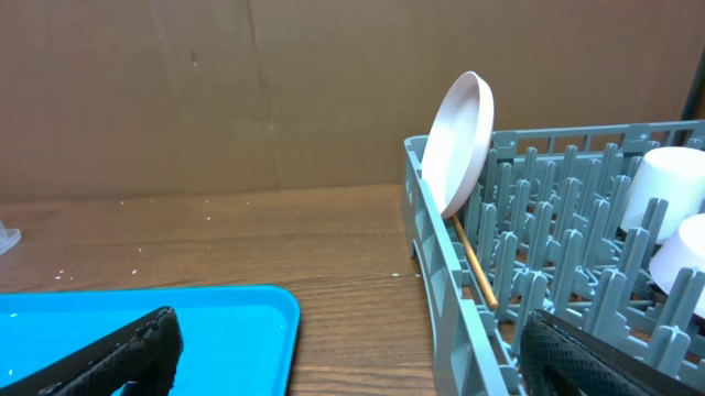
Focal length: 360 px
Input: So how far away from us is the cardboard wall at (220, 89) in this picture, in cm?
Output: 57.1 cm.
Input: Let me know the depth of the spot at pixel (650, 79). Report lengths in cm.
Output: 55.0 cm.
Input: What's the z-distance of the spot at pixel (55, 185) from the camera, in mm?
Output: 656 mm.
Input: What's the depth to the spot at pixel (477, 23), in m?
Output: 0.523 m.
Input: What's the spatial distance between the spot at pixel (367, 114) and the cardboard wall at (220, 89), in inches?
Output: 9.4 in.
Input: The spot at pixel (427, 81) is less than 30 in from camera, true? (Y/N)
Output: Y.
